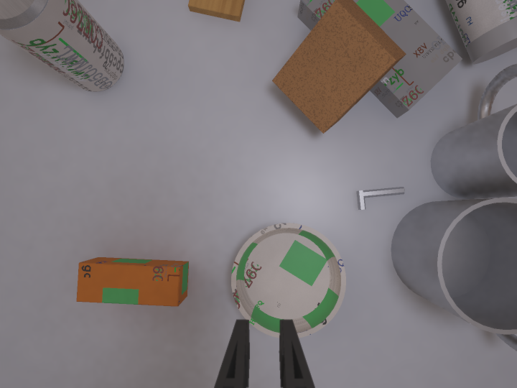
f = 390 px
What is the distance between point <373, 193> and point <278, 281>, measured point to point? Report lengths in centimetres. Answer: Approx. 11.6cm.
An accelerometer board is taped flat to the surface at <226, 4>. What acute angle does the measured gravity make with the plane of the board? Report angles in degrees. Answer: Approx. 90 deg.
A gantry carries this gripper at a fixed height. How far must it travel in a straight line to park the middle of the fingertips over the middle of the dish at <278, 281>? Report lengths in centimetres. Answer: Approx. 2.6cm.
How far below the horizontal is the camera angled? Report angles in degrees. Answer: Approx. 88 deg.
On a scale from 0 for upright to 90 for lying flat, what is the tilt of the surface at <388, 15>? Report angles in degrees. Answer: Approx. 90 deg.
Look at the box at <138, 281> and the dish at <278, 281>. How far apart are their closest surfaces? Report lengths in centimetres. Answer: Approx. 4.1cm.
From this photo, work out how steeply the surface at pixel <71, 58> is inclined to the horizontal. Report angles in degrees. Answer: Approx. 90 deg.
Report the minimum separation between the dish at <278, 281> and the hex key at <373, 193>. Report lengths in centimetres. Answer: Approx. 4.3cm.
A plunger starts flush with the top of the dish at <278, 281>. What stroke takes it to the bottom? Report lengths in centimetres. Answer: Approx. 2.3cm.
